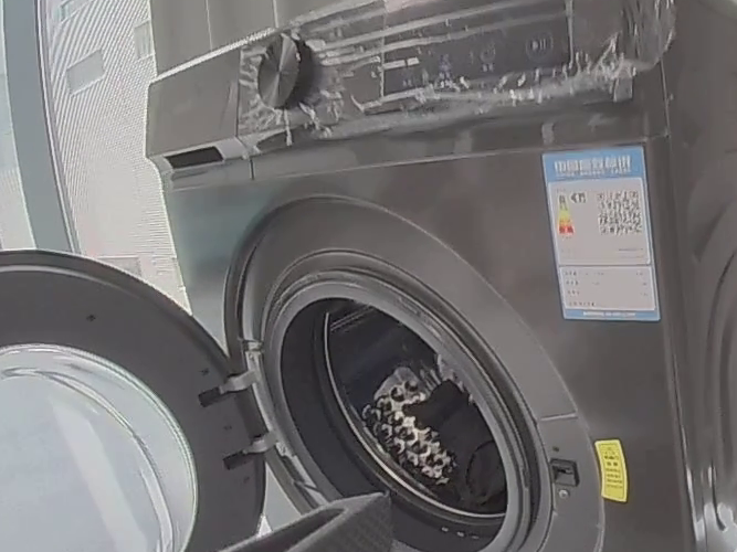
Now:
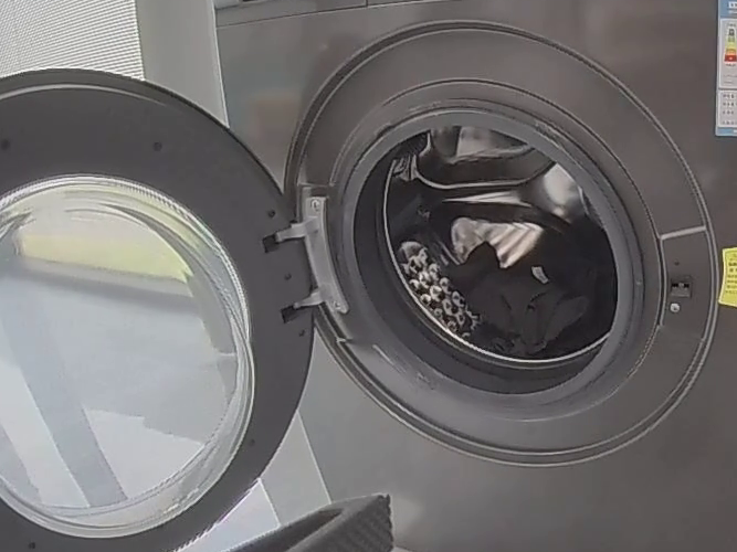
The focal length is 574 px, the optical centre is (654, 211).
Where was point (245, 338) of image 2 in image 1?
[181, 491]
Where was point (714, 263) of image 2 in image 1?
[590, 454]
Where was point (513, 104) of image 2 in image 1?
[383, 277]
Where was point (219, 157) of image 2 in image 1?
[151, 324]
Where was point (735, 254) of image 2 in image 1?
[608, 446]
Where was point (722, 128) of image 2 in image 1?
[569, 310]
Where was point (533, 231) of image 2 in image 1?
hidden
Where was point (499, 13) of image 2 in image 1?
[351, 187]
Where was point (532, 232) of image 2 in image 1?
hidden
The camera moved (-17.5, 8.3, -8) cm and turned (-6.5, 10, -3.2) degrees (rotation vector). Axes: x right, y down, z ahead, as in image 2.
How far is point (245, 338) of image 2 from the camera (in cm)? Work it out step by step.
Match in image 1: (181, 491)
Lens distortion: too large to triangulate
Depth by eye: about 46.8 cm
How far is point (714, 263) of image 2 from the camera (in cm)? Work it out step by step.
Match in image 1: (590, 454)
Lens distortion: too large to triangulate
Depth by eye: about 48.5 cm
